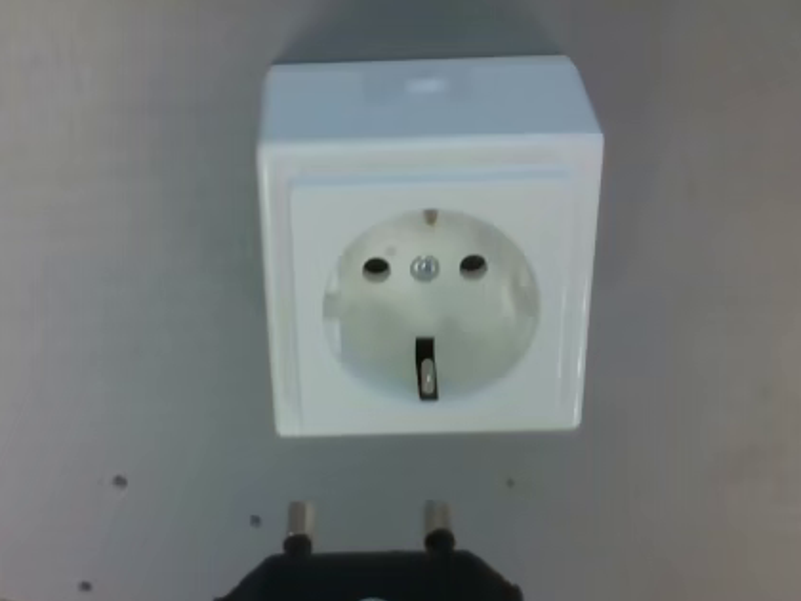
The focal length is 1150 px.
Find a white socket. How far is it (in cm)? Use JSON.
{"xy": [431, 186], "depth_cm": 20.1}
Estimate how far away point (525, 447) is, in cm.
28.7
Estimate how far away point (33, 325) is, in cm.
27.2
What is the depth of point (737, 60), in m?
0.24
